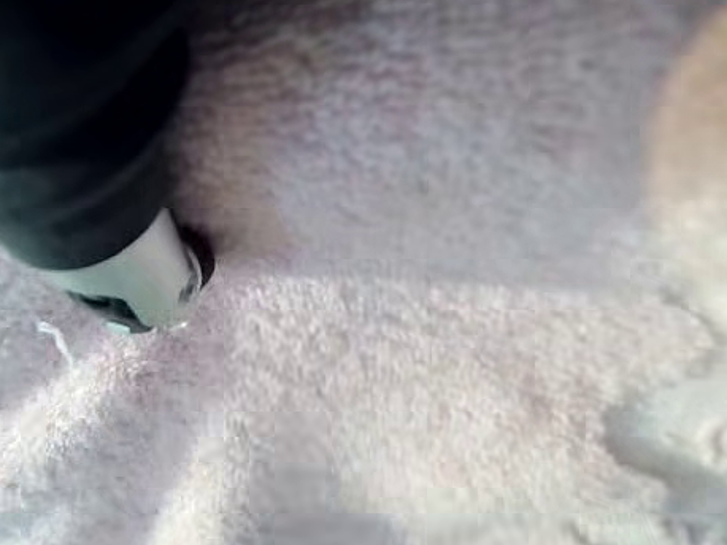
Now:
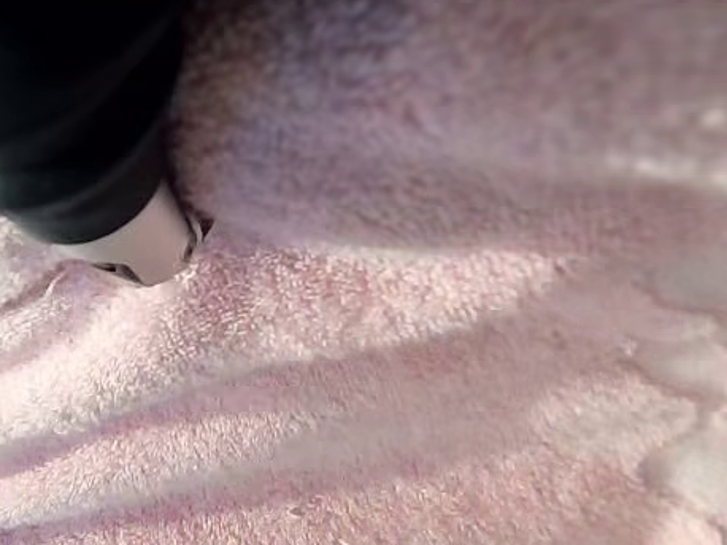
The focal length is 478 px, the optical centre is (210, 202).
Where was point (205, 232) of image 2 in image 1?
moved
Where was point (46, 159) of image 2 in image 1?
on the gripper
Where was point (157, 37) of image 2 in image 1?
on the gripper
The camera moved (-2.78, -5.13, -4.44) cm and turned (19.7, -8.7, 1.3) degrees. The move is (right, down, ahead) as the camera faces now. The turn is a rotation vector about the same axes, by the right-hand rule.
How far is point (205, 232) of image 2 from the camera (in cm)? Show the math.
Same point in image 1: it moved, so can't triangulate
Depth by eye ~ 9.0 cm
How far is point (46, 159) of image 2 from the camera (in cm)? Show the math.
Same point in image 1: it moves with the camera, so can't triangulate
Depth by eye ~ 6.6 cm
